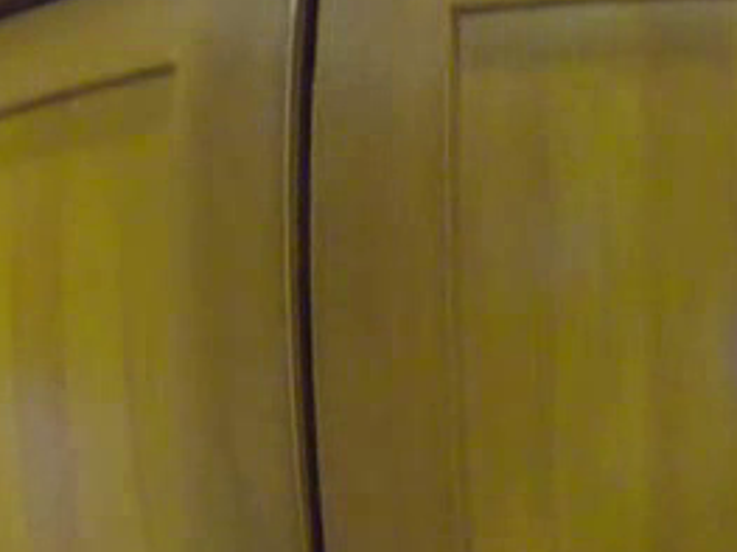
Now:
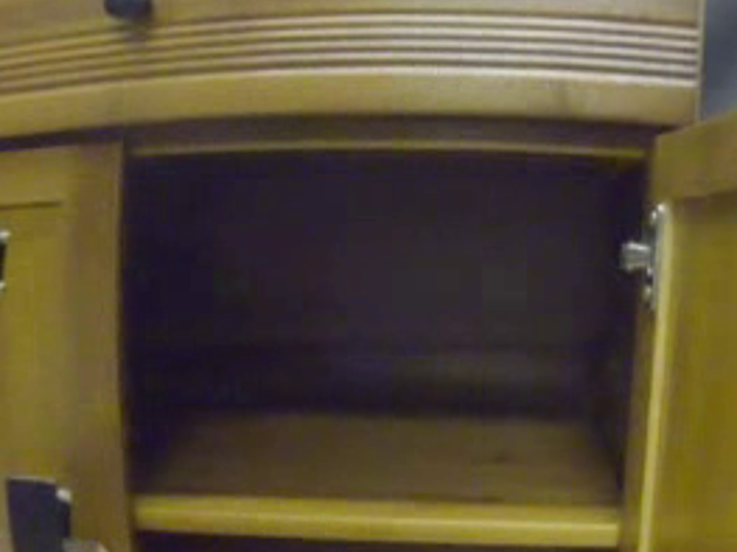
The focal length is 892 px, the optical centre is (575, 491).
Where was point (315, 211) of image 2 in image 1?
hidden
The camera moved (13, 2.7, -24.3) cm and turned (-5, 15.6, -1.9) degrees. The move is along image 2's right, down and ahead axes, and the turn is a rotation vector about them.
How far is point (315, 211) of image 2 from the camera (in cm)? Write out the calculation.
Match in image 1: hidden, so can't triangulate
Estimated depth ~ 71.6 cm
